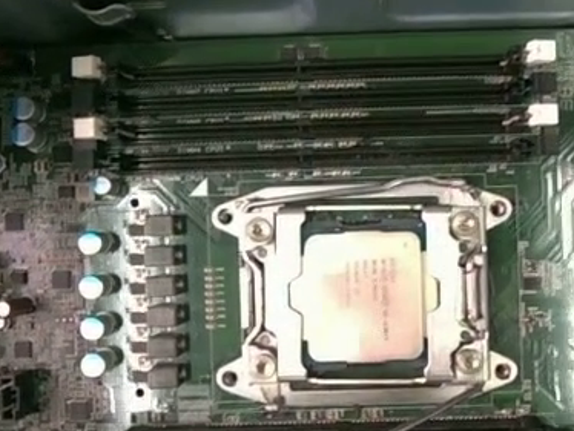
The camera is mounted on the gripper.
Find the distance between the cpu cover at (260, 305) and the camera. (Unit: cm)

Maybe 21 cm.

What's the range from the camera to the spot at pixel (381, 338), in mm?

Approximately 199 mm.

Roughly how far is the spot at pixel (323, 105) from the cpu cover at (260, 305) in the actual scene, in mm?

Somewhere around 72 mm.

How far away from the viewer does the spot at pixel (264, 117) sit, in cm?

I'd say 21 cm.

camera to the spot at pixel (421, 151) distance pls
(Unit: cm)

Maybe 20 cm.

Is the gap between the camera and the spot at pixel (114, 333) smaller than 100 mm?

no

